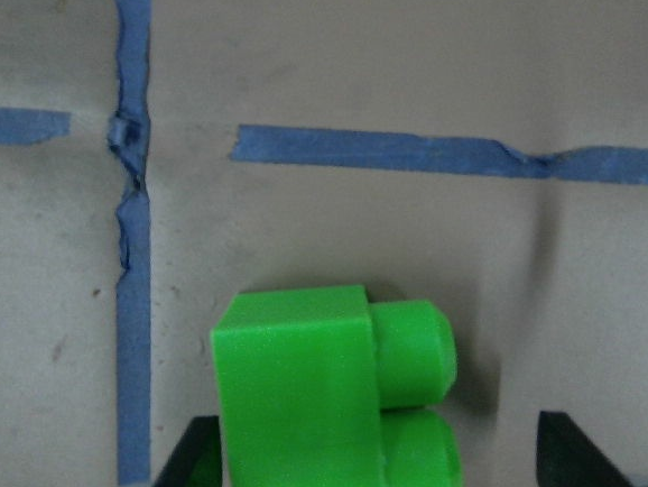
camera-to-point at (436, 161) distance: 5.7 in
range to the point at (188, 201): 5.9 in
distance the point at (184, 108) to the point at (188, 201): 1.0 in
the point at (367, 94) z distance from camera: 5.6 in
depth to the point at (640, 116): 5.5 in
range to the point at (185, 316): 6.1 in
